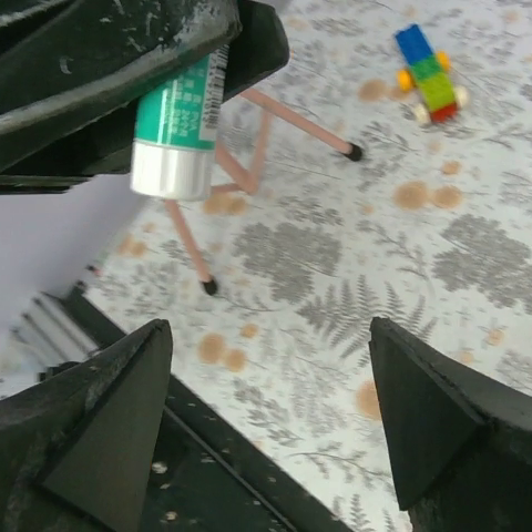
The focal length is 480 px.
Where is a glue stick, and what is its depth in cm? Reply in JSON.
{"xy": [177, 111], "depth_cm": 10.6}
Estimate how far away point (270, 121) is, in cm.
71.0
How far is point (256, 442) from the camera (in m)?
0.53
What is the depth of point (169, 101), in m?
0.11
